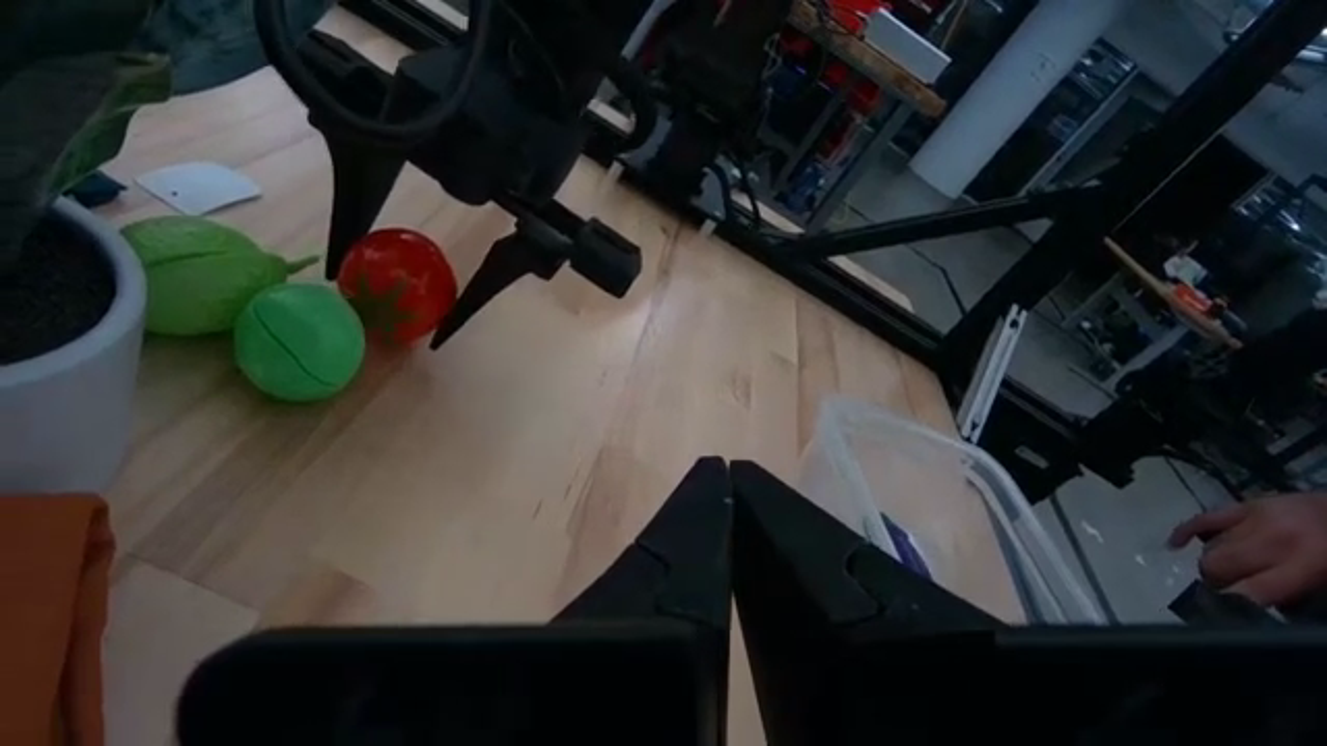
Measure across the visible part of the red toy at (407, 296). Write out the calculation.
Real size ≈ 5.4 cm
Opposite edges: (368, 234), (430, 332)
Apparent size = √((430 − 368)² + (332 − 234)²) = 116 px
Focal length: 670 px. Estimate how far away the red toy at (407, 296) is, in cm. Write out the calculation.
Distance = focal length × real size / apparent size = 670 × 5.4 / 116 = 31.2 cm
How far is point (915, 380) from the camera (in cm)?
70.7
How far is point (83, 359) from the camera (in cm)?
17.8
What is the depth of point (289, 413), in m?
0.28
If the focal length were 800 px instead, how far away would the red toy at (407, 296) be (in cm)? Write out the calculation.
Distance = focal length × real size / apparent size = 800 × 5.4 / 116 = 37.2 cm
